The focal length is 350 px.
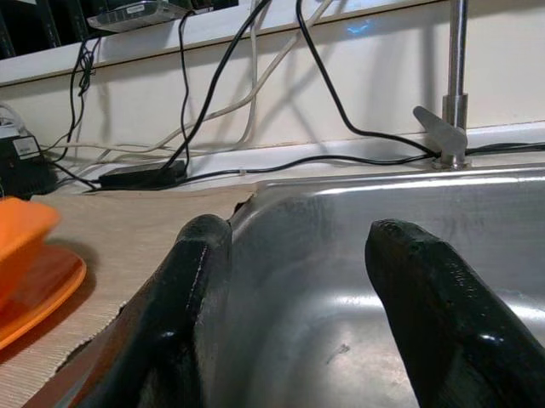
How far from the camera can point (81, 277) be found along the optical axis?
0.25 m

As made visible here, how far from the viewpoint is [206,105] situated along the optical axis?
0.46 metres

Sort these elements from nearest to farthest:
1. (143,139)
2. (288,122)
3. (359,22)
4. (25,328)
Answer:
(25,328), (359,22), (288,122), (143,139)

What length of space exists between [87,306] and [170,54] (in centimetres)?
42.2

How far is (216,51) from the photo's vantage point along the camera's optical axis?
1.674ft

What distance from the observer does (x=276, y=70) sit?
0.50 m

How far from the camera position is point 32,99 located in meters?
0.64

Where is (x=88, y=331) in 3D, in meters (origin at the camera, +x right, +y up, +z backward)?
(-0.113, -0.081, -0.208)

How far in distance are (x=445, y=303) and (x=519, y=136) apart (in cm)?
49.4

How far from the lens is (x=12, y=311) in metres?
0.23

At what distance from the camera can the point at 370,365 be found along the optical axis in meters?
0.38

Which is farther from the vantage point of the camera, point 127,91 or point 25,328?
point 127,91

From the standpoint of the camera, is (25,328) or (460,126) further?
(460,126)

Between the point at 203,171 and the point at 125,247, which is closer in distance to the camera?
the point at 125,247

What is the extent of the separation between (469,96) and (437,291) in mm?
477

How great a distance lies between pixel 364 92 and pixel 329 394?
38.6 centimetres

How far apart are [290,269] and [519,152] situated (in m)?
0.34

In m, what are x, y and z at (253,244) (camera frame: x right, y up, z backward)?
(-0.022, -0.048, -0.370)

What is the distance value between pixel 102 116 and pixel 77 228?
10.80 inches

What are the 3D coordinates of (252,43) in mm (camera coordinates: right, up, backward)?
(-29, 216, -470)

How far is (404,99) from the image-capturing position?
0.48 meters

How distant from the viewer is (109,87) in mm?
579

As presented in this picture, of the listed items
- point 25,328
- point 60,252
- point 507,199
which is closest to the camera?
point 25,328
